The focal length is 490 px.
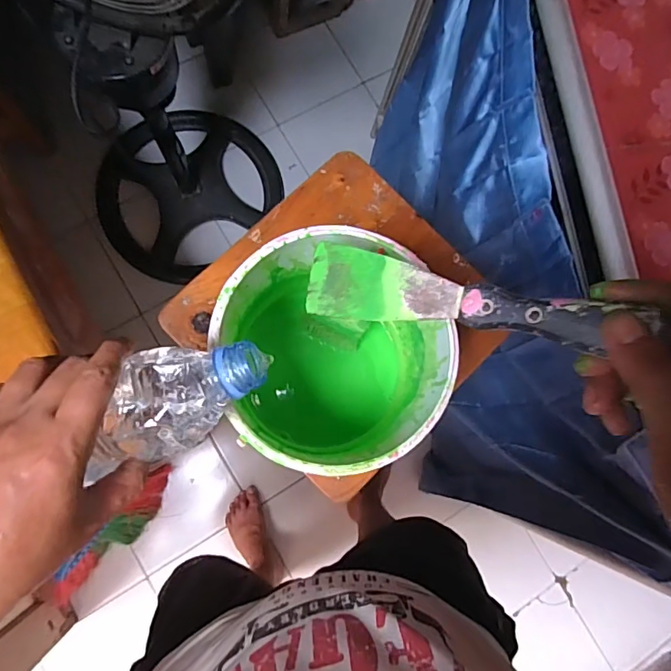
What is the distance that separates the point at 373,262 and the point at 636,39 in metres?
0.60

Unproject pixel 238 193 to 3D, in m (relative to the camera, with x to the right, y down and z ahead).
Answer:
(-0.279, -0.409, 1.420)

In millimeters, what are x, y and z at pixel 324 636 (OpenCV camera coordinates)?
(-7, 201, 330)

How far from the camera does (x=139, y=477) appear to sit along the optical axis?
29.9 centimetres

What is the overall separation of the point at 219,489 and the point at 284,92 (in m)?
1.19

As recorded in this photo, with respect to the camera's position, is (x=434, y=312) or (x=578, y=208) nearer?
(x=434, y=312)

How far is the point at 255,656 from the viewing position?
331mm

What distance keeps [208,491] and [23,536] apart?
1141mm

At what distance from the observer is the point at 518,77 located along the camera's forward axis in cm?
68.3

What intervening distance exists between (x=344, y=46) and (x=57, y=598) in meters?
1.75

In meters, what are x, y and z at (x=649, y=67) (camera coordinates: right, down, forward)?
(0.405, -0.345, 0.635)

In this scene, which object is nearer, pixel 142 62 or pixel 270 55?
pixel 142 62

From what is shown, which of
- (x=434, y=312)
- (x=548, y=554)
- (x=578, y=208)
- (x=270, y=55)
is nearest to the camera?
(x=434, y=312)

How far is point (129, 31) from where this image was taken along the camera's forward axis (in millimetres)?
742

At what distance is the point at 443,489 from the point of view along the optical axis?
3.445 ft

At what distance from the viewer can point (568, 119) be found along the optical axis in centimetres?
61.6

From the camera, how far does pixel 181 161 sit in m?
1.19

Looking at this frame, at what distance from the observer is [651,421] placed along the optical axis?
0.22 meters

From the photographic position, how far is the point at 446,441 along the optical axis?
116.0 cm

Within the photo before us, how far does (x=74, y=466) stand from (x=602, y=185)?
61.1 centimetres

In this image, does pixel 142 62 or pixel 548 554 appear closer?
pixel 142 62

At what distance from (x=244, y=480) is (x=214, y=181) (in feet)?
2.72

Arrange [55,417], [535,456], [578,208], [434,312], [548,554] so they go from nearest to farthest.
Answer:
[55,417] < [434,312] < [578,208] < [535,456] < [548,554]
